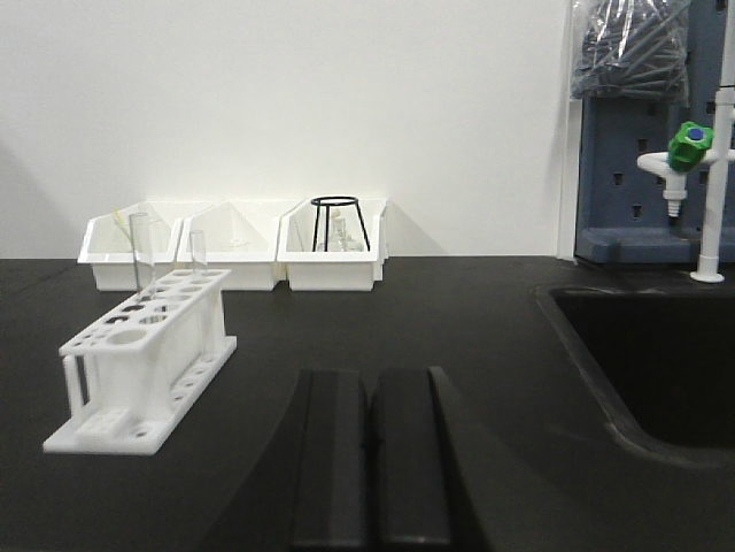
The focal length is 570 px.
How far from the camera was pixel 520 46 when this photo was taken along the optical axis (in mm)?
978

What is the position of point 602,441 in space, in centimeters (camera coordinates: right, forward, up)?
(19.5, 47.5, -15.2)

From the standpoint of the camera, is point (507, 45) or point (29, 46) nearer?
point (507, 45)

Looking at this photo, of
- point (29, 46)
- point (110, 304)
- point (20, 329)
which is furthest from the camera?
point (29, 46)

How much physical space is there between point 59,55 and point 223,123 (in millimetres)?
323

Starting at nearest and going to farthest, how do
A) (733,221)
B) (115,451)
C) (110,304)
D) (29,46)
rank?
(115,451) < (110,304) < (733,221) < (29,46)

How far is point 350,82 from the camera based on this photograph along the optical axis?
3.341 feet

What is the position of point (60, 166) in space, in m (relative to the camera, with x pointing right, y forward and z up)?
(-0.590, 1.108, 0.176)

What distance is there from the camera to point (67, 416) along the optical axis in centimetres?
54.4

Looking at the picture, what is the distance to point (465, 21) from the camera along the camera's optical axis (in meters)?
0.976

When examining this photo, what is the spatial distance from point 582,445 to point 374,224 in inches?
19.14

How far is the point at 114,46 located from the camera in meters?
1.042

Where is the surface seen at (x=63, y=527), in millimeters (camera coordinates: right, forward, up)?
(-210, 398, -187)

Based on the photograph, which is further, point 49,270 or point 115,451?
point 49,270

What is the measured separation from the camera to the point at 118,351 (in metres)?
0.456

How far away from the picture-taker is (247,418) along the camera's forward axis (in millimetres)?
529

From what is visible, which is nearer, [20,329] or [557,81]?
[20,329]

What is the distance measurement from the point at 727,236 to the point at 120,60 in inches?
43.06

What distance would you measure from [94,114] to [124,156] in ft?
0.303

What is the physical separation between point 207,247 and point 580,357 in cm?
61.3

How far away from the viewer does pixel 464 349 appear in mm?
661

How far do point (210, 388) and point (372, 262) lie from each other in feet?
1.132

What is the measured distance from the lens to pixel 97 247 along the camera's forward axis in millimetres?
920
